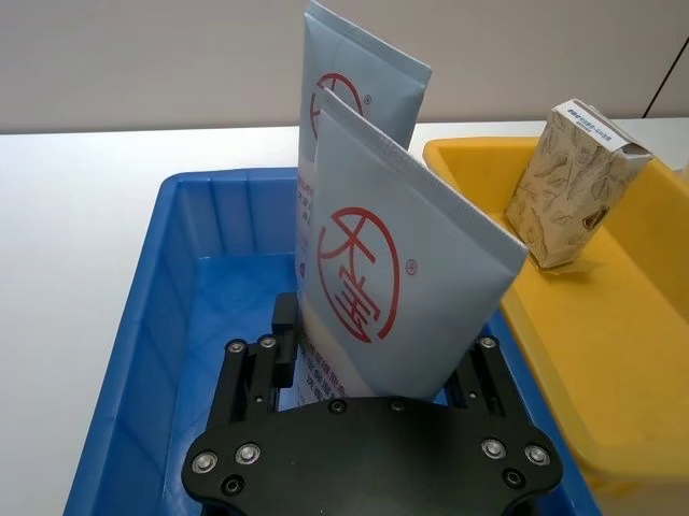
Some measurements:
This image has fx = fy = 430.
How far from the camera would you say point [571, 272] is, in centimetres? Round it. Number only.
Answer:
34
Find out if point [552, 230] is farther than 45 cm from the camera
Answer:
No.
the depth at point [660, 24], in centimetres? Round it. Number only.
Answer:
48
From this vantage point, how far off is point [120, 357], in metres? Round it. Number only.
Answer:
0.20
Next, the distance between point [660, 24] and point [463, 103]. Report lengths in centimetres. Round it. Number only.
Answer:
24
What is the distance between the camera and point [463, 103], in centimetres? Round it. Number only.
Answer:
49
